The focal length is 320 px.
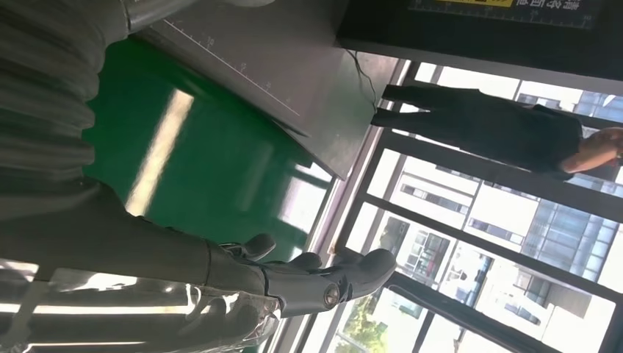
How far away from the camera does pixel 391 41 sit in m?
0.414

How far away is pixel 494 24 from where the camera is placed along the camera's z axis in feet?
1.173

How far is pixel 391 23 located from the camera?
0.415m

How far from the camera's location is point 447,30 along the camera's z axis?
15.03 inches

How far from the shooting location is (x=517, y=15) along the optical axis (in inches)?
13.65

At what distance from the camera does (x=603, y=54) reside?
0.308 metres
